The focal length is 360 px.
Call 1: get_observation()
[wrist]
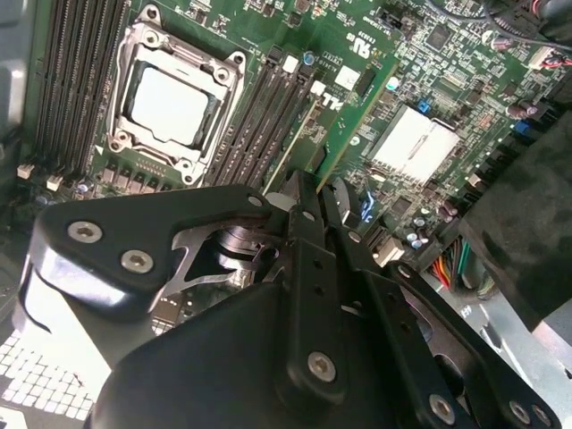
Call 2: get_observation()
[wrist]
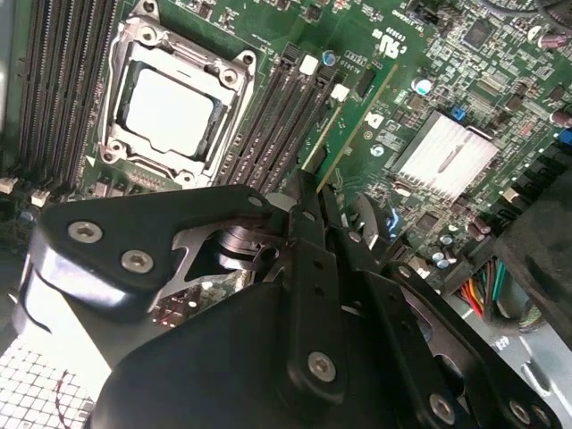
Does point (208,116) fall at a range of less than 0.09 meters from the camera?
No
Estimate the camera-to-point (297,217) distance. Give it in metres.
0.126
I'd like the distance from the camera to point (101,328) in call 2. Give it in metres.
0.070
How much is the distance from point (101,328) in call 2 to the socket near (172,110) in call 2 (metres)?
0.158
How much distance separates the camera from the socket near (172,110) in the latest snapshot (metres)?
0.203
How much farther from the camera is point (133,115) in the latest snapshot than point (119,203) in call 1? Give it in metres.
0.119
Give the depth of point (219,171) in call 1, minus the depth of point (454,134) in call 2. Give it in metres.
0.057
